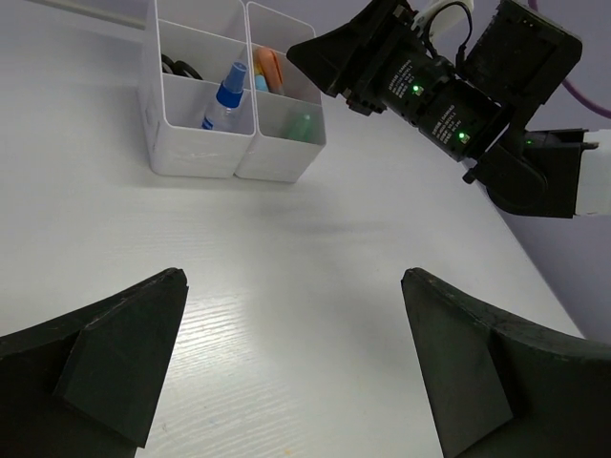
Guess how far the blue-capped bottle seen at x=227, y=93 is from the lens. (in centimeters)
34.6cm
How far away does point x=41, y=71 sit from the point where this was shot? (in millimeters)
387mm
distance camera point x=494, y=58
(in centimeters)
26.7cm
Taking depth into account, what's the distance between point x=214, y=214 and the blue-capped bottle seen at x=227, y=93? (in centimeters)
12.2cm
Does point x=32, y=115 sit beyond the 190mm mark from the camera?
yes
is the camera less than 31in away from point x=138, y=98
yes
